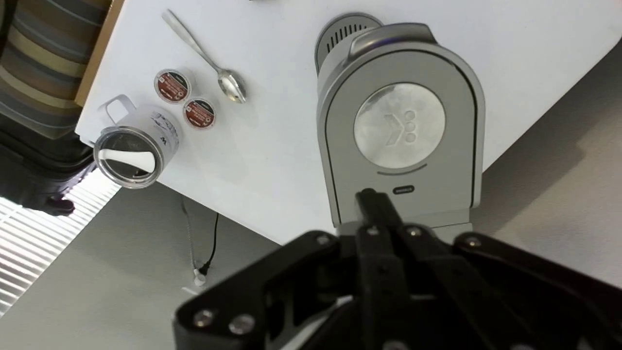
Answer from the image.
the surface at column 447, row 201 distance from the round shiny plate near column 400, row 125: 76 millimeters
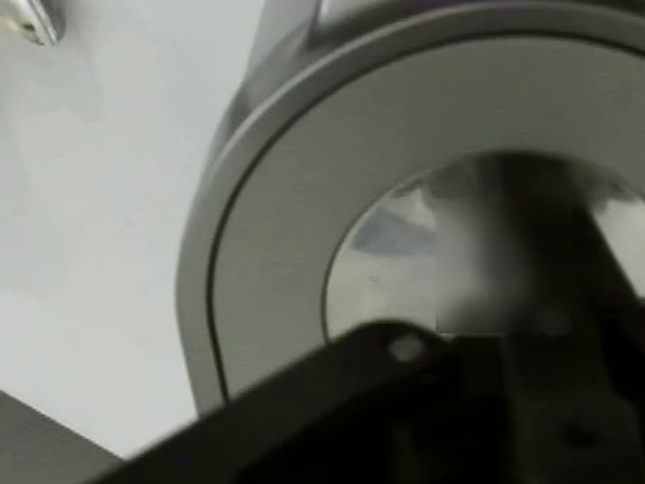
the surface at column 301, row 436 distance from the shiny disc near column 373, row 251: 76 millimeters
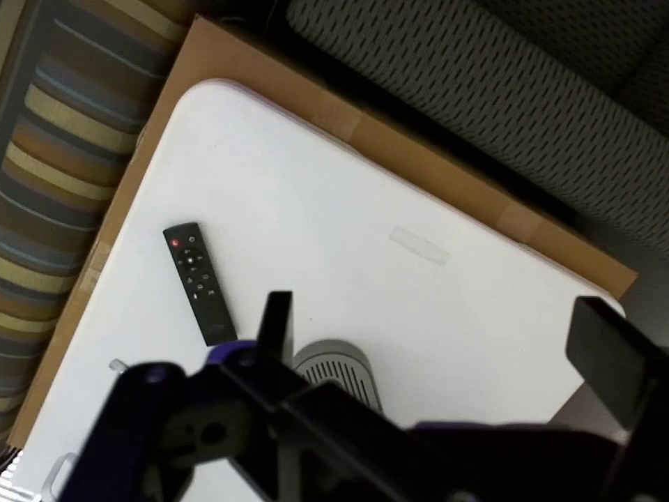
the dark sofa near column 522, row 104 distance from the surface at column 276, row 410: 582 millimeters
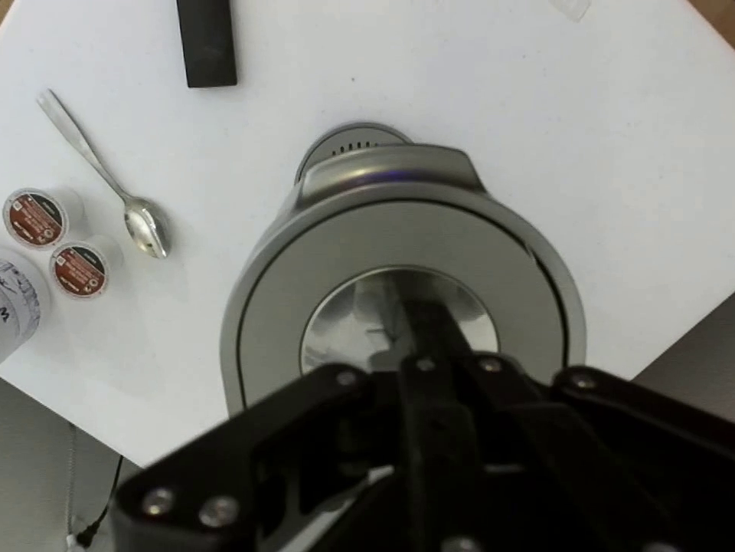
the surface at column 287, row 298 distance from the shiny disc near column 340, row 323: 19 millimeters
